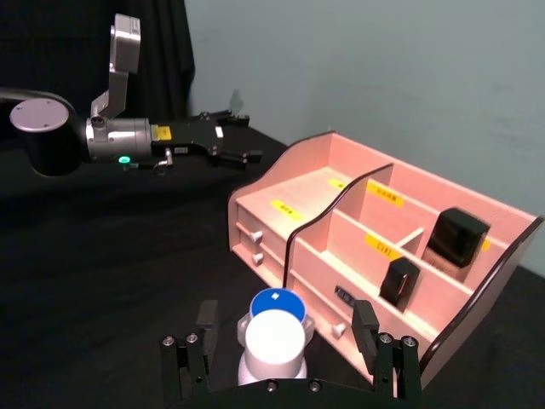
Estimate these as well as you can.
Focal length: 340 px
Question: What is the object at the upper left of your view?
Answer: It is a robot arm with a black gripper.

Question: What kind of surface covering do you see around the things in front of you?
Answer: Black cloth

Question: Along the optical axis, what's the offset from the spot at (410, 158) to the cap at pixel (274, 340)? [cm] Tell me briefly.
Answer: Estimated -37.2 centimetres.

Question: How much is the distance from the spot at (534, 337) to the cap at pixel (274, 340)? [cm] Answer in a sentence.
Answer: The distance is about 34.2 centimetres.

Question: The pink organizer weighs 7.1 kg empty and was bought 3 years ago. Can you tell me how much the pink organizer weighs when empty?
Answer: The pink organizer weighs 7.1 kg when empty.

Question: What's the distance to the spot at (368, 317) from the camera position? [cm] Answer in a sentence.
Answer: The camera is 14.9 centimetres from the spot at (368, 317).

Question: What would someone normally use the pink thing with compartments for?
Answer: Storing and organizing small items

